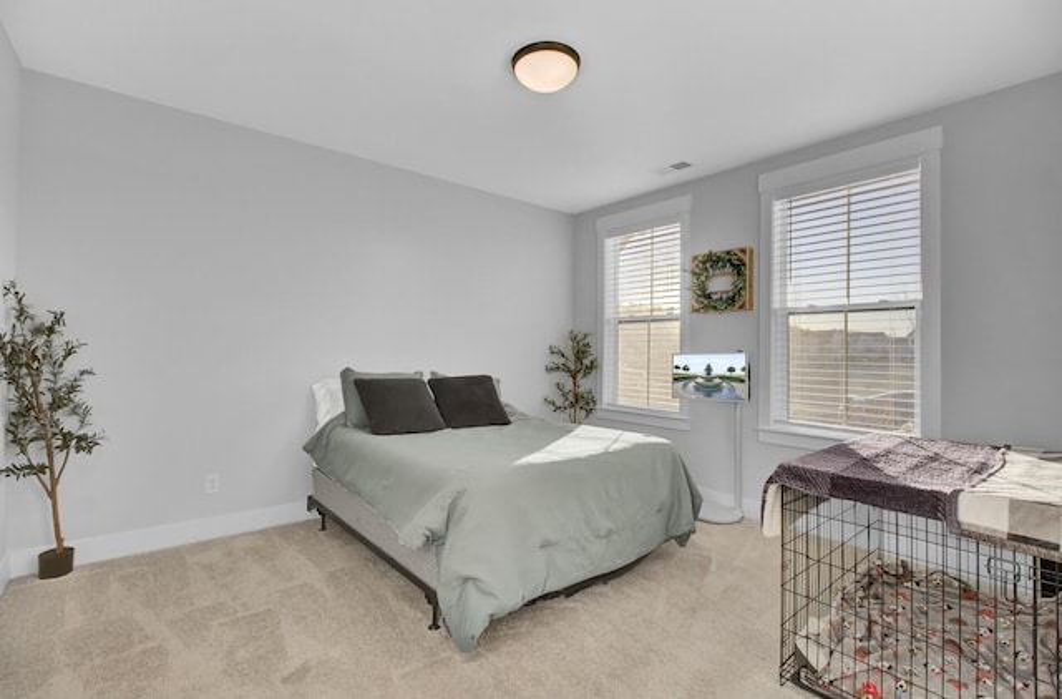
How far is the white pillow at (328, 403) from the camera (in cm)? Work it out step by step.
Opposite edges: (320, 381), (324, 424)
Physical size: about 30.0 cm
Size in pixels = sqrt((324 - 320)^2 + (424 - 381)^2) = 43 px
Focal length: about 520 px
Depth = focal length * physical size / size in pixels = 520 * 30.0 / 43 = 362.8 cm
